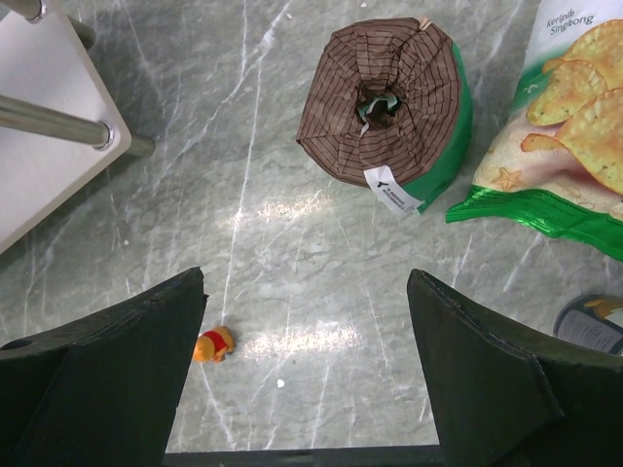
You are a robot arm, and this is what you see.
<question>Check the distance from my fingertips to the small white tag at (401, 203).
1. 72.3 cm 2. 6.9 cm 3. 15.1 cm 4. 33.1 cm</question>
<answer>3</answer>
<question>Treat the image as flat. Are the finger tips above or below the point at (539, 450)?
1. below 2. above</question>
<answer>2</answer>
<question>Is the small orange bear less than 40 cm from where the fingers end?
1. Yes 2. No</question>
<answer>1</answer>
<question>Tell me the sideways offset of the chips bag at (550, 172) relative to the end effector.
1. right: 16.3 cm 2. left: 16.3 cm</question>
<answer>1</answer>
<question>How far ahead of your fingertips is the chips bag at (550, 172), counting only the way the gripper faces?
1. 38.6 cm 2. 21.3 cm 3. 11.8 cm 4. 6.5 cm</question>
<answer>3</answer>
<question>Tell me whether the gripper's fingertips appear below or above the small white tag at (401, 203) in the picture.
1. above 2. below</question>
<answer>2</answer>
